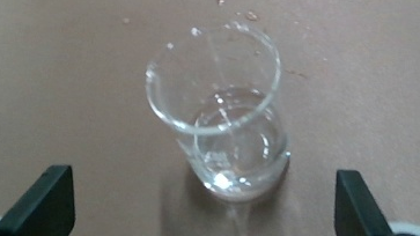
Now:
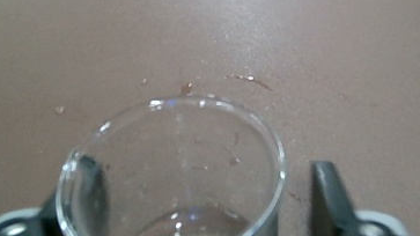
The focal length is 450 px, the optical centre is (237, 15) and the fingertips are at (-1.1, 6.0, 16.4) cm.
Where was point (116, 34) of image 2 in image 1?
out of view
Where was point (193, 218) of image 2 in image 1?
[229, 95]
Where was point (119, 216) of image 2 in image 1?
[183, 95]
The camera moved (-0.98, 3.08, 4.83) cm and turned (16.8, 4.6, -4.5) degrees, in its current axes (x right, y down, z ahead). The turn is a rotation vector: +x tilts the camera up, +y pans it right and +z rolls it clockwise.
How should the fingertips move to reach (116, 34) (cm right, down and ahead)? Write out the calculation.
In image 1: out of view, so can't triangulate
Depth ≈ 26.3 cm
Right of the camera = (x - centre x) × depth / focal length = (116 - 237) × 26.3 / 450 = -7.1 cm
Down from the camera = (y - centre y) × depth / focal length = (34 - 15) × 26.3 / 450 = 1.1 cm
Offset = (right, down, depth) - fingertips = (-7.1, 1.1, 26.3) - (-1.1, 6.0, 16.4) = (-6.0, -4.9, 9.9) cm
Is that point where the fingertips would close? no
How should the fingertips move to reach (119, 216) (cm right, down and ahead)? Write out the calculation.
In image 1: (183, 95)
Lens distortion: small, but there's too little parallax to triangulate reliably
Depth ≈ 15.0 cm
Right of the camera = (x - centre x) × depth / focal length = (119 - 237) × 15.0 / 450 = -3.9 cm
Down from the camera = (y - centre y) × depth / focal length = (216 - 15) × 15.0 / 450 = 6.7 cm
Offset = (right, down, depth) - fingertips = (-3.9, 6.7, 15.0) - (-1.1, 6.0, 16.4) = (-2.8, 0.7, -1.4) cm
Is that point where the fingertips would close? maybe
